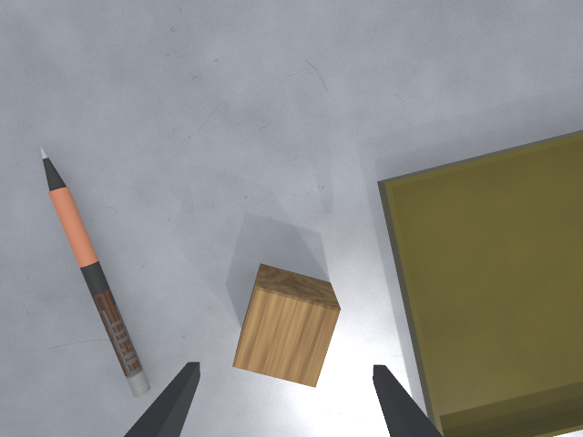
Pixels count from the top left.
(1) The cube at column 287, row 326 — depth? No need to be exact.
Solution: 0.17 metres
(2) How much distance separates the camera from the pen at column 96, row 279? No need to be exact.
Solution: 0.20 metres
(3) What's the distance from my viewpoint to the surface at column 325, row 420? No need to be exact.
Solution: 0.22 metres
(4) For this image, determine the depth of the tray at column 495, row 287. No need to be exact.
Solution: 0.21 metres
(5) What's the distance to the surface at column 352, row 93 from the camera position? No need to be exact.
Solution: 0.19 metres
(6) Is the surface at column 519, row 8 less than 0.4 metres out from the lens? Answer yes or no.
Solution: yes
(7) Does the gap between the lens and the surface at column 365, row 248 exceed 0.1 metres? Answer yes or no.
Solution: yes
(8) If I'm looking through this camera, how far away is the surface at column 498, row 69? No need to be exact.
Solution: 0.19 metres
